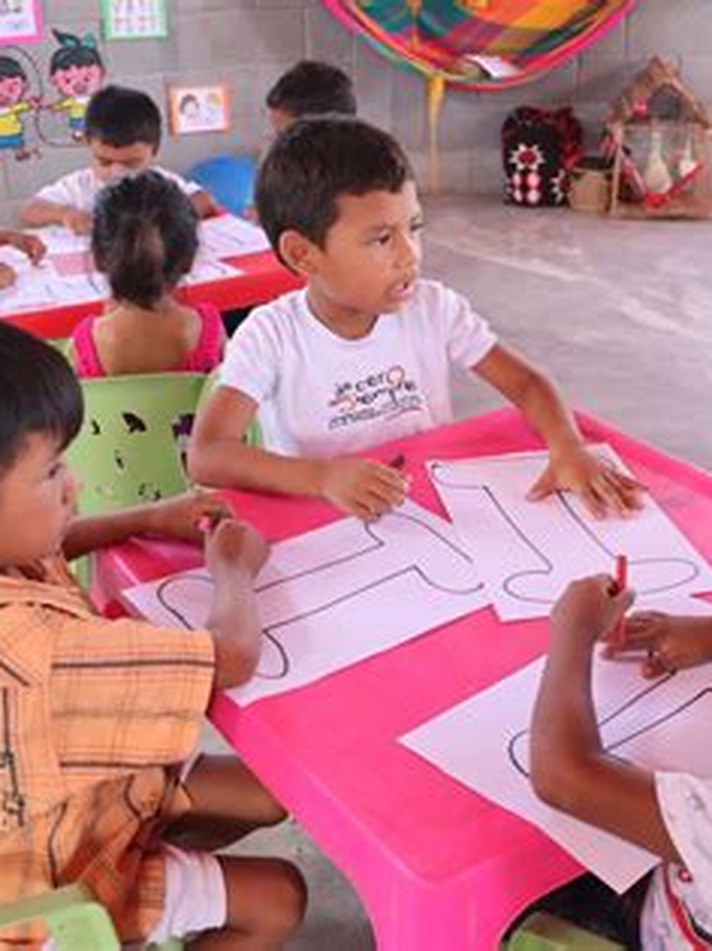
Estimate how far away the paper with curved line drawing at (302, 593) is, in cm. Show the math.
Edges: (146, 618), (449, 521)
Actual span ≈ 32.7 cm
Span in pixels = √((449 - 146)² + (618 - 521)²) = 318 px
Focal length ≈ 1200 px
Distance = focal length × actual span / span in pixels = 1200 × 32.7 / 318 = 123.4 cm
